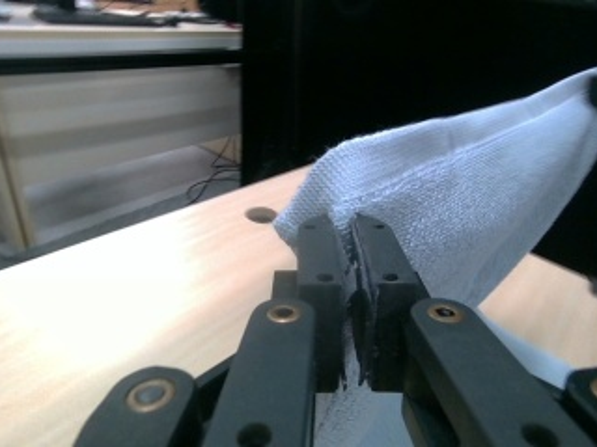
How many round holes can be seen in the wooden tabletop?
One hole
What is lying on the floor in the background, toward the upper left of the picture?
It is a tangle of thin dark cables.
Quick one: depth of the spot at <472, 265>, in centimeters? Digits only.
18.1
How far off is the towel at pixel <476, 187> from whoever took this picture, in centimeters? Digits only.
18.2
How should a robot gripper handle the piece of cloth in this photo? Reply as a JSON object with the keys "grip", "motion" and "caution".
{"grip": "pinch an edge or corner firmly between the fingers", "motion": "lift and move it slowly so it can hang or unfold smoothly", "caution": "avoid yanking it or letting it snag"}
